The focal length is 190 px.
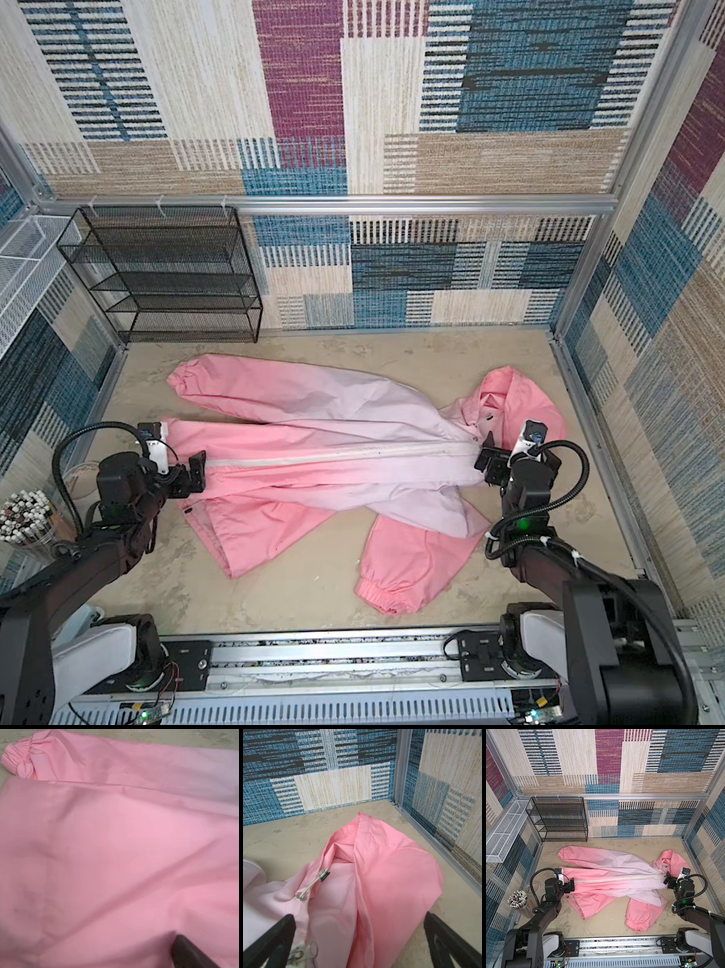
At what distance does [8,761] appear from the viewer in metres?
0.234

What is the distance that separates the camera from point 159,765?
0.980 feet

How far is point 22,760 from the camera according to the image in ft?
0.788

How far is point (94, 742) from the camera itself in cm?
29.1

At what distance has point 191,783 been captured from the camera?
0.284 meters

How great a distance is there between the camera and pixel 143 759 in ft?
0.980

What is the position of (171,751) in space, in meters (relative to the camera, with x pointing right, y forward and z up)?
(0.080, 0.321, 0.149)

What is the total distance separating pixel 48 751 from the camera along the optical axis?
0.841 ft

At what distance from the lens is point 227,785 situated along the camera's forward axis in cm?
29.4

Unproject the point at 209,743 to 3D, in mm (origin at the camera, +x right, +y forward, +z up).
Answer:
(171, 402, 194)

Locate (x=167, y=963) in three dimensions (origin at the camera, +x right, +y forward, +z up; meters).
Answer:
(0.024, 0.114, -0.059)

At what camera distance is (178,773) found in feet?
0.966
